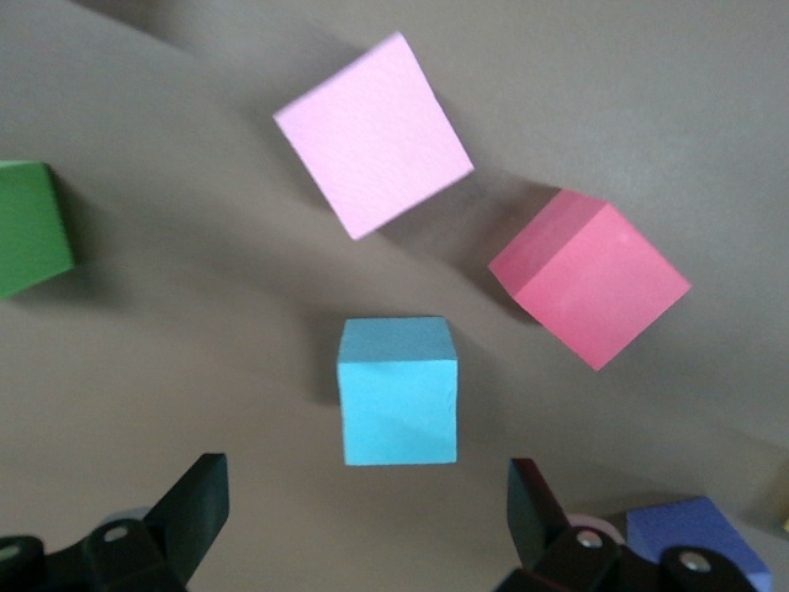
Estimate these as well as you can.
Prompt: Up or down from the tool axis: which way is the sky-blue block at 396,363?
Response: up

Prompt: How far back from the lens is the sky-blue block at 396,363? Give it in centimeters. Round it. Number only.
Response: 23

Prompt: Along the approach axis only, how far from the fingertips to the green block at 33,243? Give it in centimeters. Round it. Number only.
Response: 9

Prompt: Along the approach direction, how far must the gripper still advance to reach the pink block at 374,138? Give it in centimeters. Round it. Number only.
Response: 4

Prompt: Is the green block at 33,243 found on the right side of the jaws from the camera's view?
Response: No.

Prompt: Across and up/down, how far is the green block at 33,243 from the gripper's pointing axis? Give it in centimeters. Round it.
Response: 18 left / 8 up

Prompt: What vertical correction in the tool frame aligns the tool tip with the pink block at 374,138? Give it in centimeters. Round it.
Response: 12 up

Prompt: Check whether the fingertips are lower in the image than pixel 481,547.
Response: No.

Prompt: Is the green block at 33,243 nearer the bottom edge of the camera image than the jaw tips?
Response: No.

